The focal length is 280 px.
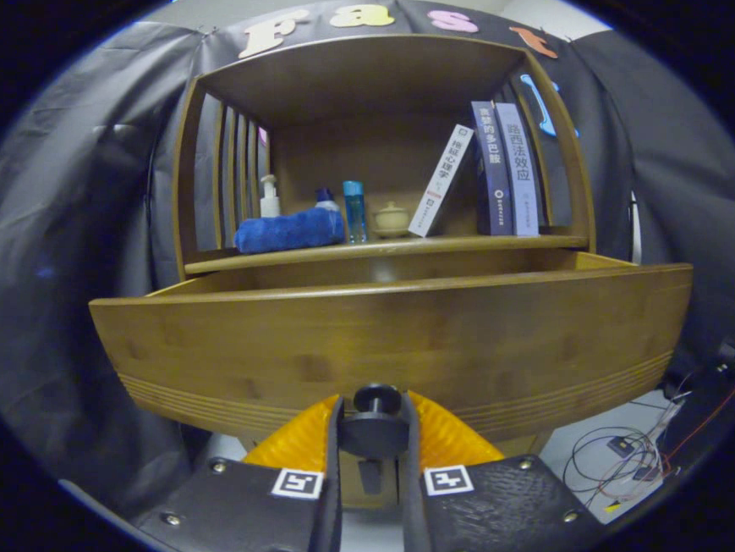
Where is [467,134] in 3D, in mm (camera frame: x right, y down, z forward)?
(173, -292, 410)

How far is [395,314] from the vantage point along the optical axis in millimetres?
138

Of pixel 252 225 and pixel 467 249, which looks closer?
pixel 467 249

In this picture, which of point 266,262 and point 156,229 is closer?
point 266,262

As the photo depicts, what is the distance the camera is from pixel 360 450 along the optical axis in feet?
0.351

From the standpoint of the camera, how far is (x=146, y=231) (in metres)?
0.573

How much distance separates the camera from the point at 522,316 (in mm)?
133

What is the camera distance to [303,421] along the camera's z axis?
0.107 meters

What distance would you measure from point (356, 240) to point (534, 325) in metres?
0.464

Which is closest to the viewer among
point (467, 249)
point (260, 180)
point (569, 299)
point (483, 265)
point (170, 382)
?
point (569, 299)

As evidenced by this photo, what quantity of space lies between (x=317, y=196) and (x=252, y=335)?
0.504 meters

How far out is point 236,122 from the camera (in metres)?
0.423

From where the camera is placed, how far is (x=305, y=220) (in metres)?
0.407

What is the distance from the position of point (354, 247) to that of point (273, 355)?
181 millimetres

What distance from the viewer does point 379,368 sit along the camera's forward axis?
0.471 ft

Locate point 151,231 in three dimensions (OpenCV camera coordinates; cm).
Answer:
(-59.5, -15.3, 58.6)

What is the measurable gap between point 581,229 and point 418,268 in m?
0.235

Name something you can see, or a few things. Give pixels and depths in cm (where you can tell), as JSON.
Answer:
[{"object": "countertop", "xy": [386, 247], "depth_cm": 29.6}, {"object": "wooden drawer", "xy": [394, 341], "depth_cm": 14.1}, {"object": "white book", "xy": [441, 180], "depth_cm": 44.3}, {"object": "black cloth wall", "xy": [80, 198]}, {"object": "pale floor", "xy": [589, 451]}]
